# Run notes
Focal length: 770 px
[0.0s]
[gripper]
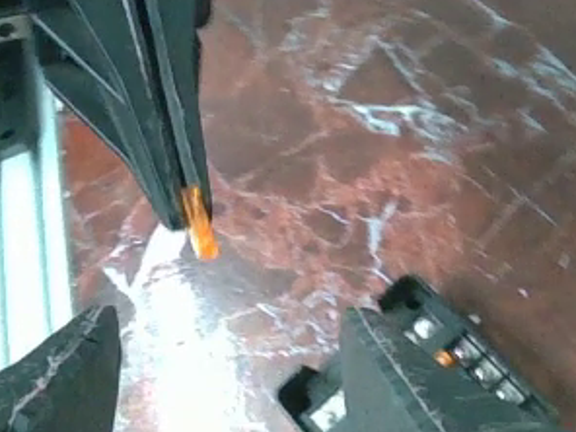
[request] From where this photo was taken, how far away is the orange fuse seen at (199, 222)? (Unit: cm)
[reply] 20.7 cm, roughly.
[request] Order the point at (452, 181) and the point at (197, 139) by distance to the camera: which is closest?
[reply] The point at (197, 139) is in front.
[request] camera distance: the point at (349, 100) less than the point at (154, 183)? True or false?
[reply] false
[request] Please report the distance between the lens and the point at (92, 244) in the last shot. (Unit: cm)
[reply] That's 43.8 cm.
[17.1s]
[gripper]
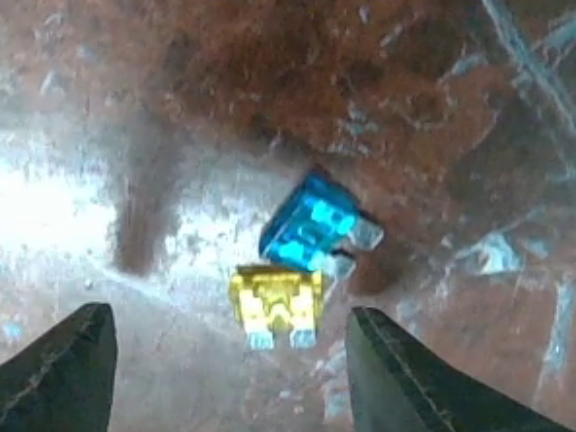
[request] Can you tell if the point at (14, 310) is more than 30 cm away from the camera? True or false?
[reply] false
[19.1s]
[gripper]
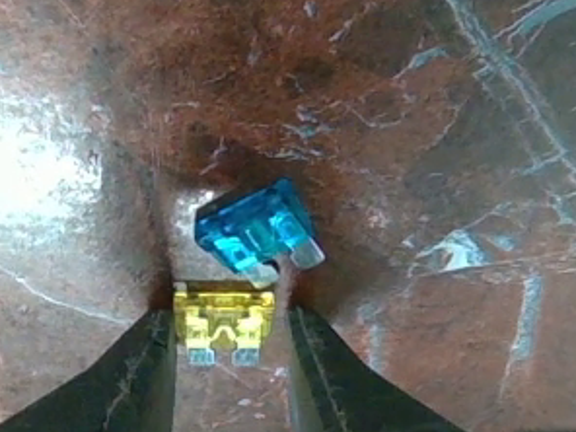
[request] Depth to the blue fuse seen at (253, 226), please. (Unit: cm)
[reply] That's 13.1 cm.
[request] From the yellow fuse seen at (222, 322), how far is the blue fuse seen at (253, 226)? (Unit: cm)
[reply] ~2.3 cm
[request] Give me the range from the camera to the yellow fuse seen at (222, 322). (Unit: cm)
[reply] Roughly 14.3 cm from the viewpoint.
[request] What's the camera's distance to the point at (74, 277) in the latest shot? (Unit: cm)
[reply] Depth: 14.0 cm.
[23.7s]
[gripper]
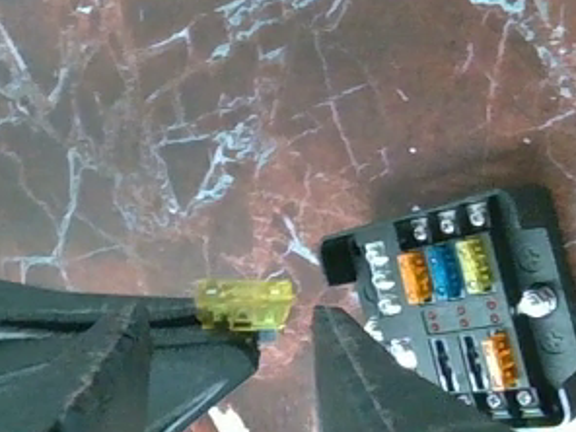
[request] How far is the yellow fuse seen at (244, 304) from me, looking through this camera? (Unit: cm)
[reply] The camera is 15.6 cm from the yellow fuse seen at (244, 304).
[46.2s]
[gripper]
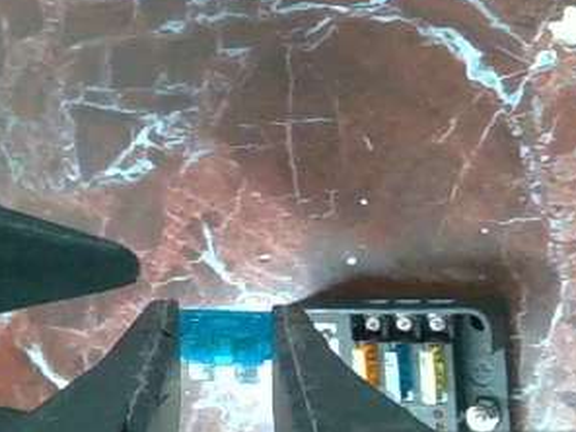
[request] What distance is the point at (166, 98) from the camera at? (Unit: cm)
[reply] 35.0 cm or so.
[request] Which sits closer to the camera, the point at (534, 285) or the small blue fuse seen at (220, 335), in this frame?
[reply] Closer: the small blue fuse seen at (220, 335)
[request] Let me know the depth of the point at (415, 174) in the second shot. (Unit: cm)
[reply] 14.3 cm.
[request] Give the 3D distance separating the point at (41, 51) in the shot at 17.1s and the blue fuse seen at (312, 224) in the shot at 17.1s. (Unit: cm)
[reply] Somewhere around 5.8 cm.
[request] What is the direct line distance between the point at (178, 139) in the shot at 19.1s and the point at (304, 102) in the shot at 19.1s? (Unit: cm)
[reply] It comes to 2.1 cm.
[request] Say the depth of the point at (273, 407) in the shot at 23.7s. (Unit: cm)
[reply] About 38.9 cm.
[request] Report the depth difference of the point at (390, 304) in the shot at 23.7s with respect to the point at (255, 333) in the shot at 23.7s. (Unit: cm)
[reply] 14.1 cm farther.
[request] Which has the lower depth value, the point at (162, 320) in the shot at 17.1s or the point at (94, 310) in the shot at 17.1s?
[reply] The point at (94, 310) in the shot at 17.1s is nearer.
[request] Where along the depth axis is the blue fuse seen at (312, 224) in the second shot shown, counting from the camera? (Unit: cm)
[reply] About 14.6 cm from the camera.
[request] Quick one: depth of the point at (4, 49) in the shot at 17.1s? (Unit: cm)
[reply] The camera is 13.2 cm from the point at (4, 49) in the shot at 17.1s.
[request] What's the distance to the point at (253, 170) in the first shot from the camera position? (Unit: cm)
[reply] Estimated at 42.4 cm.
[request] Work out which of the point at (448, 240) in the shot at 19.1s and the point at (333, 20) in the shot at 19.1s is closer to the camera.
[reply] Should be the point at (333, 20) in the shot at 19.1s.
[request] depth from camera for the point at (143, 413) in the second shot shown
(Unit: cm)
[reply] 17.8 cm, roughly.
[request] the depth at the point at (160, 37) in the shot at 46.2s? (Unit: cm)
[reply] The point at (160, 37) in the shot at 46.2s sits about 34.9 cm away.
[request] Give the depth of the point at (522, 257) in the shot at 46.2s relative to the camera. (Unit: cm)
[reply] Roughly 28.4 cm from the viewpoint.
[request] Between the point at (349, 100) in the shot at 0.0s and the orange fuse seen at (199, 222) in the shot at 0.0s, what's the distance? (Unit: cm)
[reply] approx 23.3 cm
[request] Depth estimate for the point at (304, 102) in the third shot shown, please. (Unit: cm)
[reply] It's 12.2 cm away.
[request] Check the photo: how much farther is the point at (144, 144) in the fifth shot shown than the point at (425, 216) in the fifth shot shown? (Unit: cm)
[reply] 5.8 cm farther.
